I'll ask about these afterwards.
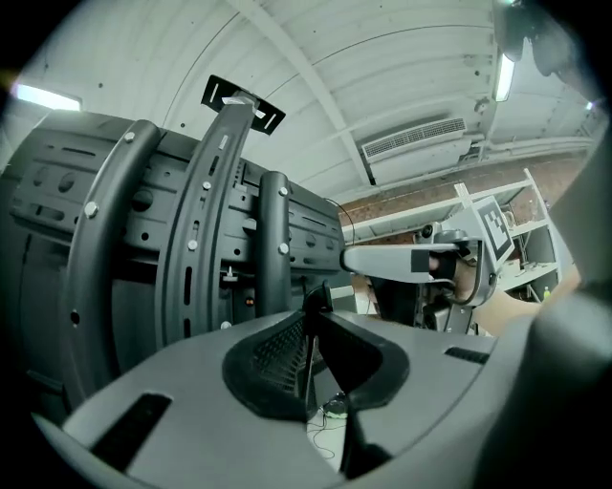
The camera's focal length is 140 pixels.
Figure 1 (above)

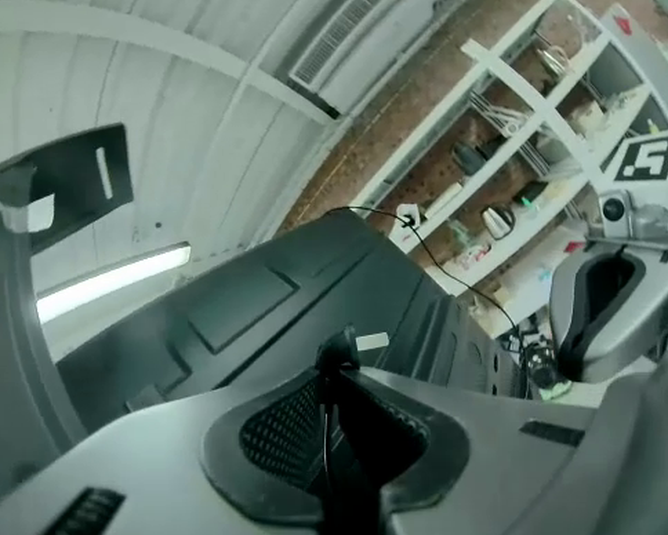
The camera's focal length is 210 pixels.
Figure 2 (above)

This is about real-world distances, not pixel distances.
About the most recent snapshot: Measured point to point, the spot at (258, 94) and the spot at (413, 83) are 131 centimeters apart.
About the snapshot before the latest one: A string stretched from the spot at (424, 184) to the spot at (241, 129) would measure 239 centimeters.
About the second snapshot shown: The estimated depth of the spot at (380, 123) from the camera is 165 centimeters.
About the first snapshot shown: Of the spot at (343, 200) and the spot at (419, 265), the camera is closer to the spot at (419, 265).
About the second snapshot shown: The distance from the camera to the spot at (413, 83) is 141 centimeters.
